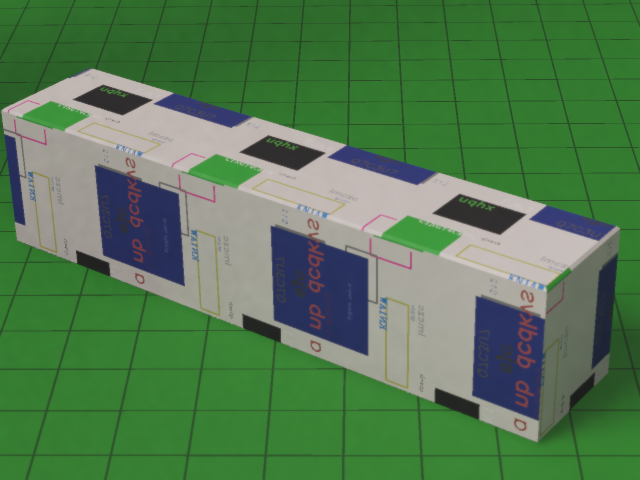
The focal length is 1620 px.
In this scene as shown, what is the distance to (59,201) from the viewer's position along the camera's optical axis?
493mm

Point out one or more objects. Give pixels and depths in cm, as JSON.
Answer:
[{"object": "box", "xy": [320, 246], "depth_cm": 43.4}]

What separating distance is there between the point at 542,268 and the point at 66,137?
15.5 centimetres

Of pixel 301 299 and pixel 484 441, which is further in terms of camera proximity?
pixel 301 299

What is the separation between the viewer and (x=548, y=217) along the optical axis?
426 millimetres

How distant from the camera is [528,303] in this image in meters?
0.40

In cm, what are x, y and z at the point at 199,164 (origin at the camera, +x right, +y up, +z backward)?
(-3.4, 2.1, -45.6)

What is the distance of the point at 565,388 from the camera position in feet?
1.38

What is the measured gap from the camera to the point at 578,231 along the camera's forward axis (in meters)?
0.42

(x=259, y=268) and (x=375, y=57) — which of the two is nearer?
(x=259, y=268)

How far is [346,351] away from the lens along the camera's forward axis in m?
0.45

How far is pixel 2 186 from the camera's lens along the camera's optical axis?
54.9cm

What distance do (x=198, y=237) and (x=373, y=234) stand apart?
64 millimetres

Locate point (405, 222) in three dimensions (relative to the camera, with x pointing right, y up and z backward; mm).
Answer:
(22, 5, -425)

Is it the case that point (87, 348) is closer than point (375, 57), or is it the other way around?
point (87, 348)

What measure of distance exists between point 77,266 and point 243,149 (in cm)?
7.3

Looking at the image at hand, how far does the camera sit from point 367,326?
43.6cm

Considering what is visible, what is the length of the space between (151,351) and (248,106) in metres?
0.17
